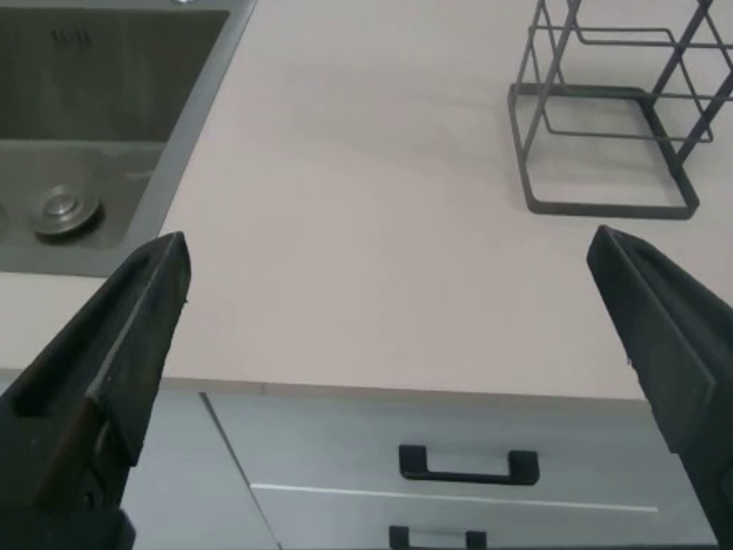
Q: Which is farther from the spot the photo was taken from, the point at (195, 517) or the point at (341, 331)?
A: I'd go with the point at (195, 517).
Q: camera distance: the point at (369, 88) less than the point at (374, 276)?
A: No.
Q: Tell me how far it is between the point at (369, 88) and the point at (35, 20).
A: They're about 38 centimetres apart.
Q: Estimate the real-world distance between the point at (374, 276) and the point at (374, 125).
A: It comes to 15 centimetres.
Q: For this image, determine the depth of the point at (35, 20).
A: It's roughly 55 centimetres from the lens.
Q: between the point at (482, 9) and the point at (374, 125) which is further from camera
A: Probably the point at (482, 9).
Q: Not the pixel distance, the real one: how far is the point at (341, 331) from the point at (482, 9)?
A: Best guess: 41 centimetres.
